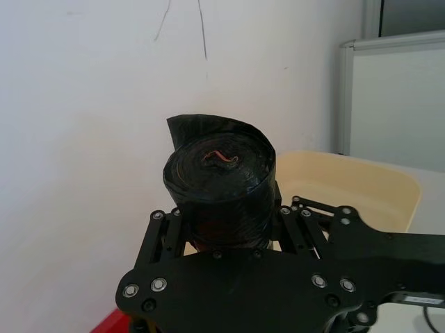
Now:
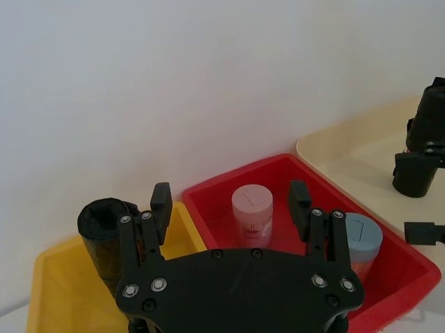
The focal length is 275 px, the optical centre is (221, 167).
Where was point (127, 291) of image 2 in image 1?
on the gripper
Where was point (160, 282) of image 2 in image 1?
on the gripper
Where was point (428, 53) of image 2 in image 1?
[270, 121]
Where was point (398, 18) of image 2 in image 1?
[228, 105]
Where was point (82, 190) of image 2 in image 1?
out of view
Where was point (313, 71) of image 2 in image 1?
[157, 180]
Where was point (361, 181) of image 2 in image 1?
hidden
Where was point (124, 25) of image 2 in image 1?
out of view
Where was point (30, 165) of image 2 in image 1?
out of view
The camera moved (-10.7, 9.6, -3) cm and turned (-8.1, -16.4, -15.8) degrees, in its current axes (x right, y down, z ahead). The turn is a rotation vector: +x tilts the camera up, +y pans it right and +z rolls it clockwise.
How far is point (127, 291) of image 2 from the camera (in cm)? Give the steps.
In image 1: it moves with the camera, so can't triangulate
Depth by eye ≈ 10.2 cm
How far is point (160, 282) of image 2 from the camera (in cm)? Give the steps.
In image 1: it moves with the camera, so can't triangulate
Depth by eye ≈ 10.4 cm
